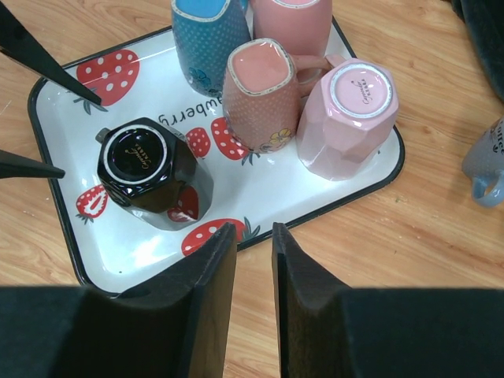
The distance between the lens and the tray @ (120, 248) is 342 millimetres.
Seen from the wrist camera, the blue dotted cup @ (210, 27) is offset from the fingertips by 43 millimetres to the left.
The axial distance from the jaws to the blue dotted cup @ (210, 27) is 210 millimetres.
